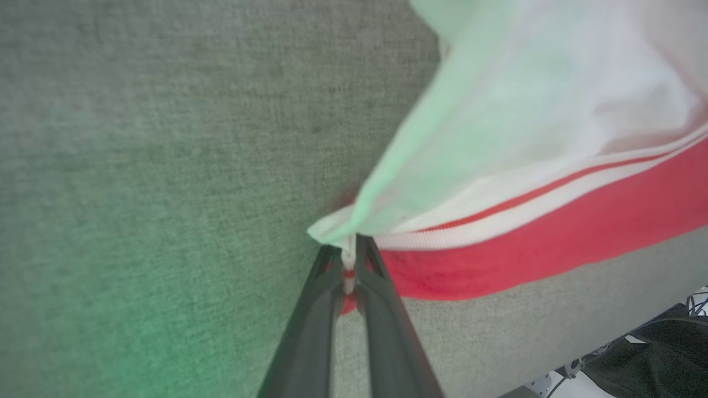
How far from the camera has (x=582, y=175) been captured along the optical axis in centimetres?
12.5

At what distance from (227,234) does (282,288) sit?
0.028 m

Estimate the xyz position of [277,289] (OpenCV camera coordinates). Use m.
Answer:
(-0.027, 0.036, 0.098)

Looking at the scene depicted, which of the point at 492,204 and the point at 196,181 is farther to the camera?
the point at 492,204

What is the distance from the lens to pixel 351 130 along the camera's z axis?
0.305ft

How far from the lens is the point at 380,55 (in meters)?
0.091

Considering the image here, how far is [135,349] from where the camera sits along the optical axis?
3.57 inches

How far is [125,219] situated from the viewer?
0.081 m

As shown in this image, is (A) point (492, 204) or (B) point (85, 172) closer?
(B) point (85, 172)

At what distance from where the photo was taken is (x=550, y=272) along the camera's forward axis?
0.152m

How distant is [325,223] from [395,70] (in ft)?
0.193

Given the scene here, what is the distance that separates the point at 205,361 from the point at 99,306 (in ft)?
0.133

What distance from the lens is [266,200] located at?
0.296 ft

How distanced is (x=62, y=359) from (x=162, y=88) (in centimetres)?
9.8

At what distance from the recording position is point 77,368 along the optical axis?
0.086 meters

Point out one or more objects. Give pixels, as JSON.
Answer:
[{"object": "white sleeve", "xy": [498, 127]}]

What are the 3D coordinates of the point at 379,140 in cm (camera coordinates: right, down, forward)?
(1.0, -1.8, 9.8)
